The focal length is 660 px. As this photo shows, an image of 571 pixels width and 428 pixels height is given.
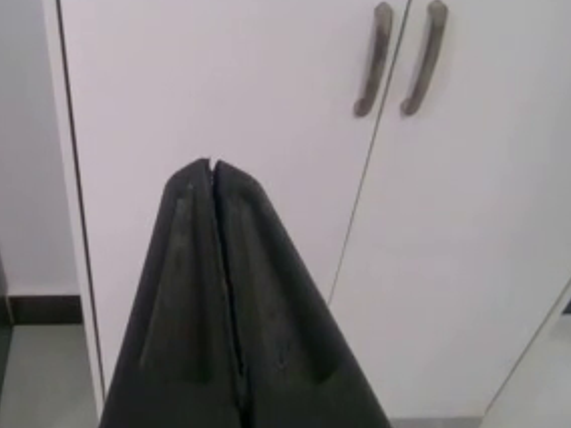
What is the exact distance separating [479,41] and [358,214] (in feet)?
0.58

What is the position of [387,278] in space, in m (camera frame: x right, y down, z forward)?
(0.093, 0.062, 0.678)

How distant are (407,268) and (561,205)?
14.0cm

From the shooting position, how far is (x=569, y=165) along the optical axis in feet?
1.97

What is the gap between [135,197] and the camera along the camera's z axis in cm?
55.6

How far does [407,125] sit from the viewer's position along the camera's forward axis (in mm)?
551

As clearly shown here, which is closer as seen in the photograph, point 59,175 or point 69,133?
point 69,133

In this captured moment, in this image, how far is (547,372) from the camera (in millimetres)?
1140

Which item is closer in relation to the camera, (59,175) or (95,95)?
(95,95)

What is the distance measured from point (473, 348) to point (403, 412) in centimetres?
14.3

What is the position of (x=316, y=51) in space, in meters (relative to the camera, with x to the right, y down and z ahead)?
(0.019, -0.116, 0.490)

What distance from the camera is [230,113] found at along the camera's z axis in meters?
0.51

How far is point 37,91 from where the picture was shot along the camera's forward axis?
772 millimetres

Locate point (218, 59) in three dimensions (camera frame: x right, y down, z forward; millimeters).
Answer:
(-50, -111, 479)

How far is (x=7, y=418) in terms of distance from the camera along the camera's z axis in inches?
36.83

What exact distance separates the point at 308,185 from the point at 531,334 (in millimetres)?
333

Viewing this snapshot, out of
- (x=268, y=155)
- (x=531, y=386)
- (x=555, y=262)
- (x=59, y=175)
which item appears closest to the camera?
(x=268, y=155)

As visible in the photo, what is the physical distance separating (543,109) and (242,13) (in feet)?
0.82

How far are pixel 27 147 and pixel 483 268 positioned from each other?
1.816 ft

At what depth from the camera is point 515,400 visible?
3.584 ft

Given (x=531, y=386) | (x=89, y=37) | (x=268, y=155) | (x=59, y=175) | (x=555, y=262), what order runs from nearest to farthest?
(x=89, y=37) → (x=268, y=155) → (x=555, y=262) → (x=59, y=175) → (x=531, y=386)

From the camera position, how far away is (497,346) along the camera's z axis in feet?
2.56

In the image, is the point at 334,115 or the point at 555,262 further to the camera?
the point at 555,262
